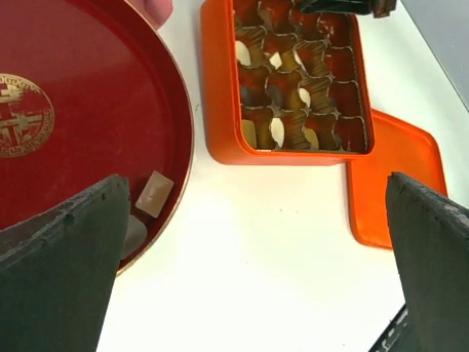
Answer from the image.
Suppose the round dark-red plate at x=2, y=79 gets nudged to the left in the picture; would it end up more centred?
Answer:
No
If you swept your gaze across the photo from one side edge to the other, which edge, left or right, should you start from to reach the round dark-red plate at x=2, y=79 as late as possible?
Answer:
Right
